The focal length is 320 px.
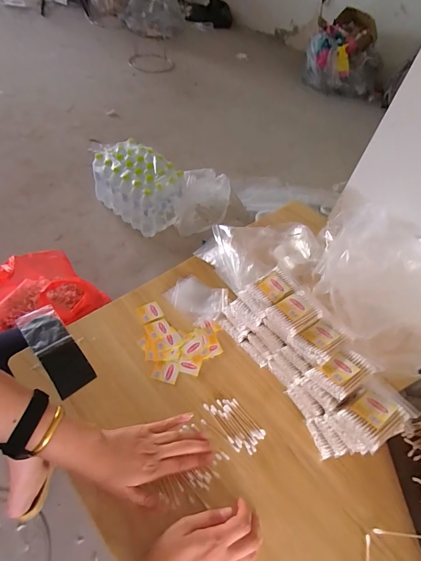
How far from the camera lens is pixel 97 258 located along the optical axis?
1.388 metres

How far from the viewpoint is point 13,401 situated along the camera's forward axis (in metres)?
0.353

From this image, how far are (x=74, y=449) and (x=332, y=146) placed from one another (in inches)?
94.64

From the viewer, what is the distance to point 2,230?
54.61 inches

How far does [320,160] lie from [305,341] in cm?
206.2

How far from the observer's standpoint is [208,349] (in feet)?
1.907

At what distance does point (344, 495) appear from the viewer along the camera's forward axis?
0.455 metres

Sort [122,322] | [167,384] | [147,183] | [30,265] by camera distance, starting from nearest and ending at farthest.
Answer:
[167,384], [122,322], [30,265], [147,183]

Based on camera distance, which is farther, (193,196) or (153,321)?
(193,196)

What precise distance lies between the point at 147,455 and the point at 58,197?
5.007ft

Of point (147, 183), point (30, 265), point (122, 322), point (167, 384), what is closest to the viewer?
point (167, 384)

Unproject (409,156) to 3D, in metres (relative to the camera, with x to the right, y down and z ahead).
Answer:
(0.408, -0.252, 0.702)

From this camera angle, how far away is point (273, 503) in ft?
1.449

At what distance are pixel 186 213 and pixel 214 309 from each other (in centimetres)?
103.7

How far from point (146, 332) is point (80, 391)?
15.1cm

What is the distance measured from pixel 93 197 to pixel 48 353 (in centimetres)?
121.1

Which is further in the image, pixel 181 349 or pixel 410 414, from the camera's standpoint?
pixel 181 349

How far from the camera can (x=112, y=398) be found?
0.506 meters

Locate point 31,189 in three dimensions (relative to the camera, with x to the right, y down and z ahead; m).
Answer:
(-0.899, -0.454, 1.624)

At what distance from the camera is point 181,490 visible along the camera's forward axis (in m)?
0.431

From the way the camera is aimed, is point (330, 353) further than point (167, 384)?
No

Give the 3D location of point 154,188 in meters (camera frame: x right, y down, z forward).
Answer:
(-0.240, -0.383, 1.383)

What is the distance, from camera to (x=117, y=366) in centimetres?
54.4
